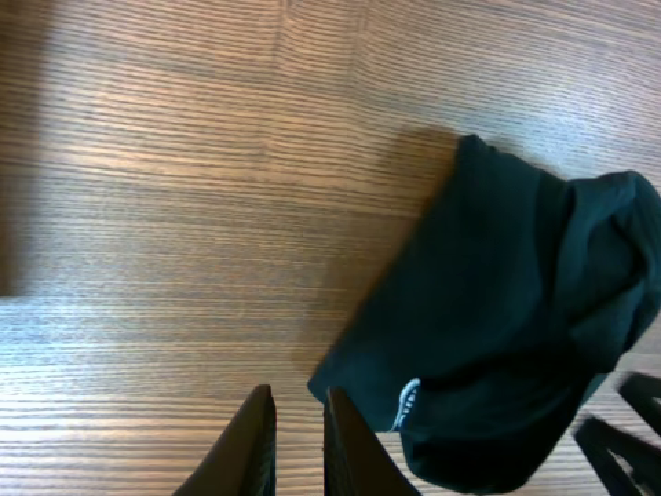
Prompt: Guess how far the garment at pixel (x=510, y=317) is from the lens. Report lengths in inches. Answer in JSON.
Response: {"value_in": 9.2}

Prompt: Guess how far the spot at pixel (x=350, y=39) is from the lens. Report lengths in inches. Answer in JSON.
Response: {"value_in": 8.0}

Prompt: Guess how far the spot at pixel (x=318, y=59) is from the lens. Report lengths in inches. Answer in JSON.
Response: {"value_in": 8.0}

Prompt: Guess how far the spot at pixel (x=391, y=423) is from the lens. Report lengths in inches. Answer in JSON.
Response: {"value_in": 9.8}

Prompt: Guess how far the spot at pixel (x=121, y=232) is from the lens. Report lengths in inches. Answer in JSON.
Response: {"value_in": 8.0}

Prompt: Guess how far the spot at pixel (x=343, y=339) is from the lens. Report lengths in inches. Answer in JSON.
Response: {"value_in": 10.0}

